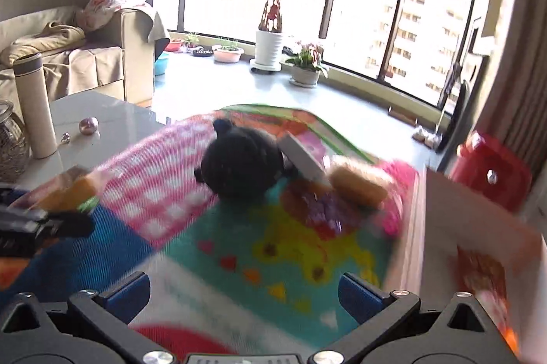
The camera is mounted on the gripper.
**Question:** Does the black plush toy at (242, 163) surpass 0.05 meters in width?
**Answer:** yes

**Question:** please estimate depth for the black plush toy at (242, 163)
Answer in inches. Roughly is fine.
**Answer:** 10

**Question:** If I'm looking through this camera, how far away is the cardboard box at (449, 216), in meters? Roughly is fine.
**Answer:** 0.27

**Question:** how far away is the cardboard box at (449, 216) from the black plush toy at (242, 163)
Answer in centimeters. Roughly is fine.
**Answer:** 24

